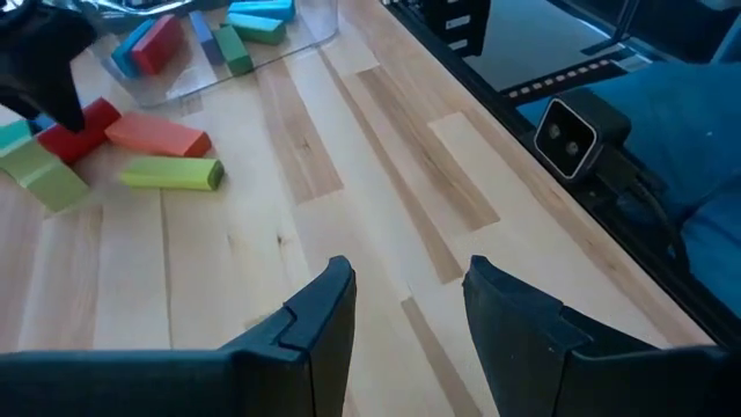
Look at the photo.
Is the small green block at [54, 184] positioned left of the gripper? Yes.
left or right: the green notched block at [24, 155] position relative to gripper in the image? Left.
